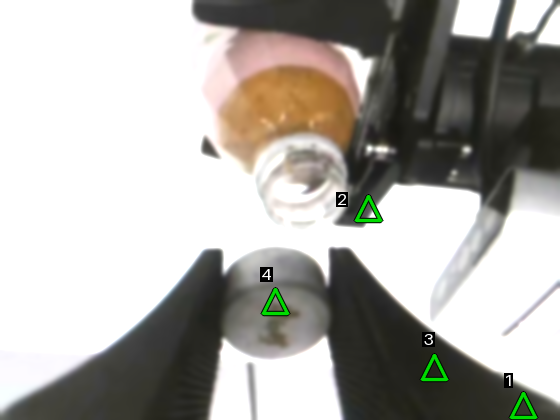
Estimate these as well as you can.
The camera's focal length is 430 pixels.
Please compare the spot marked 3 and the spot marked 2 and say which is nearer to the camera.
spot marked 3
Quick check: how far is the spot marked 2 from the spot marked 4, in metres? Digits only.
0.126
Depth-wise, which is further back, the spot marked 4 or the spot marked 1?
spot marked 4
